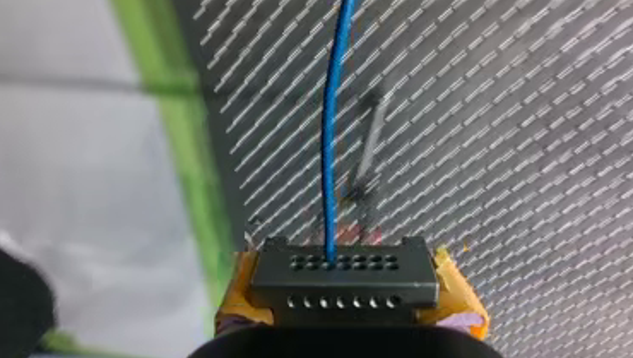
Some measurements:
What depth does the camera see the dark grey perforated block connector at (344, 278) at?
(A) 11.4 cm (B) 3.4 cm (C) 6.2 cm
(A) 11.4 cm
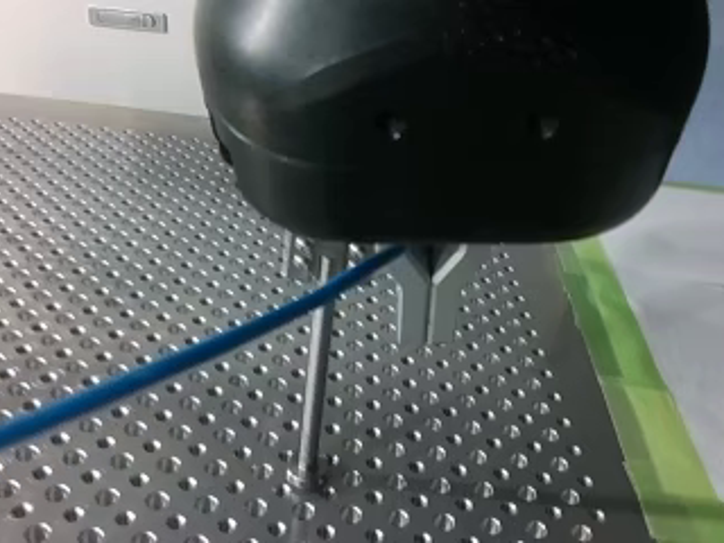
What depth does the camera see the thin steel post at (313, 374) at?
(A) 13.5 cm (B) 19.1 cm (C) 27.0 cm
(C) 27.0 cm
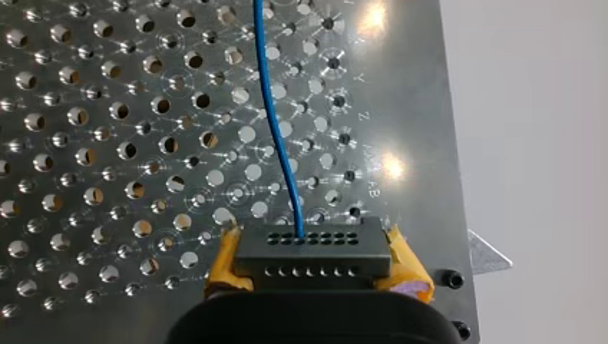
What depth does the camera see the grey connector block at (313, 241) at?
(A) 6.5 cm (B) 3.6 cm (C) 11.8 cm (D) 21.4 cm
(C) 11.8 cm
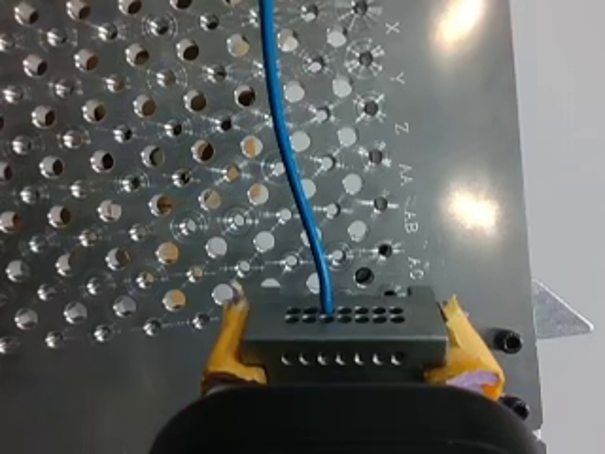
What depth does the camera see the surface at (492, 34) at?
(A) 50.7 cm (B) 23.4 cm
(B) 23.4 cm
